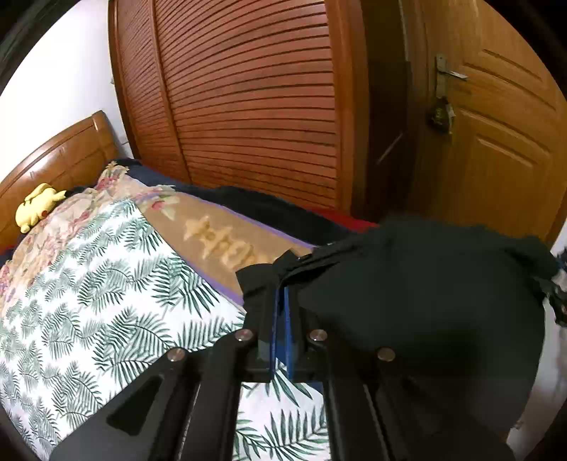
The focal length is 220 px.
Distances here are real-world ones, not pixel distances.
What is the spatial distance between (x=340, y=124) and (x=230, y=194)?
312 millimetres

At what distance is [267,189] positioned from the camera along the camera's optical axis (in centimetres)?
57.7

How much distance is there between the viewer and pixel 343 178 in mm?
407

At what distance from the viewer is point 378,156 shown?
1.397ft

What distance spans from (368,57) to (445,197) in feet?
2.16

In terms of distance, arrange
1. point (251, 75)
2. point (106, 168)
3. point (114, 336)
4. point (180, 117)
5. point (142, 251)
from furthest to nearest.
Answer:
point (106, 168) > point (180, 117) > point (142, 251) > point (251, 75) > point (114, 336)

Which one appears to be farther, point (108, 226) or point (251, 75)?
point (108, 226)

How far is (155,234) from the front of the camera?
0.44 meters

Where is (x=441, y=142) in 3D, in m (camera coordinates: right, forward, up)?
(0.558, 0.556, 0.327)

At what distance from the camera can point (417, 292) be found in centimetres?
15.2

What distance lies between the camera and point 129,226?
48.5 cm

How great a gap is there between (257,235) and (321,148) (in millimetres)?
213

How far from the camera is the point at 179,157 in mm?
775

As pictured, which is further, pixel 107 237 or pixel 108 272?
pixel 107 237

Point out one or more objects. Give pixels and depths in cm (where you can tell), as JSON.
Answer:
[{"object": "yellow plush toy", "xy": [35, 205]}, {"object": "white palm-leaf cover", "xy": [88, 290]}, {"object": "wooden headboard", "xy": [60, 156]}, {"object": "tan blanket", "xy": [226, 234], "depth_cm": 41.5}, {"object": "slatted wardrobe", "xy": [248, 99], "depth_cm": 42.8}, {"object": "large black garment", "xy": [418, 298]}]

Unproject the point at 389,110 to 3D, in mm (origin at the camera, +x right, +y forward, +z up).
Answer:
(254, 402, 295)

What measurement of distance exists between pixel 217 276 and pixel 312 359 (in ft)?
1.04

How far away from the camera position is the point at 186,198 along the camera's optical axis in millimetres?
520
